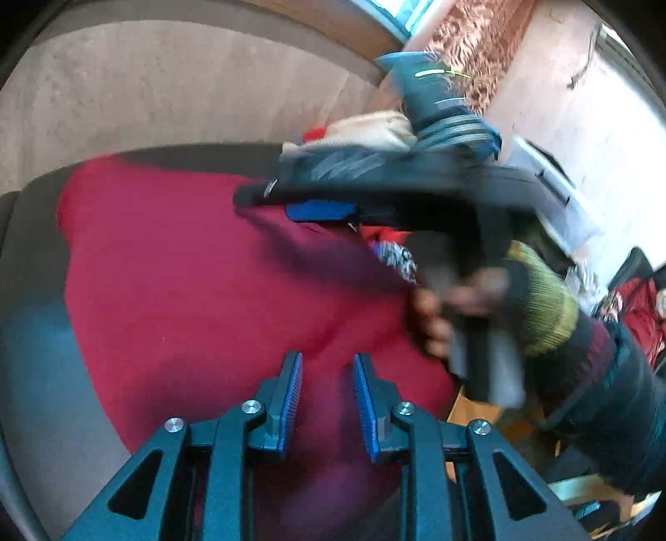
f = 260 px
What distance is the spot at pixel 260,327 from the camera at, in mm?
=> 144 millimetres
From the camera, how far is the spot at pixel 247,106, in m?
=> 0.43 metres
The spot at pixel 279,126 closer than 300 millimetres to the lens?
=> No
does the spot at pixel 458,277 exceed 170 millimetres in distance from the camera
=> No
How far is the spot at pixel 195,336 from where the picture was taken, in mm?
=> 125 millimetres
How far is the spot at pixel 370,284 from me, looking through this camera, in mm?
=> 193 millimetres
